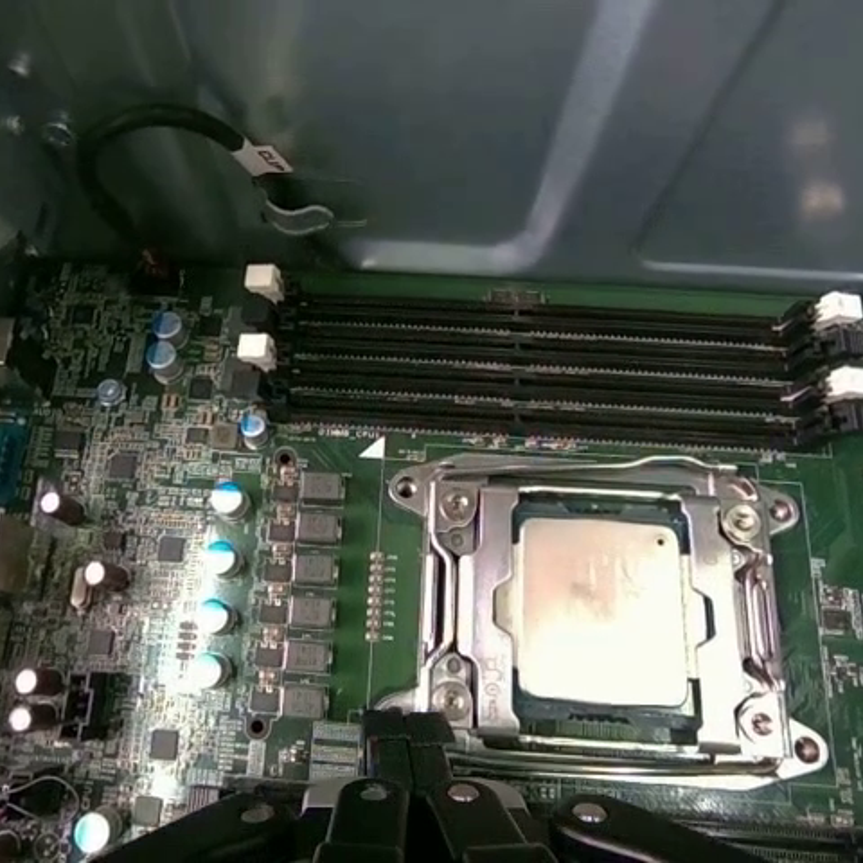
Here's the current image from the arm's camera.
### Teleop here, how wide is the shinier bare-metal cpu cover so I can set the jaws?
1: 4.4 cm 2: 8.6 cm
1

### Give the depth of the matt green circuit board relative to the camera.
1: 74.6 cm 2: 36.9 cm 3: 9.0 cm 4: 18.2 cm
4

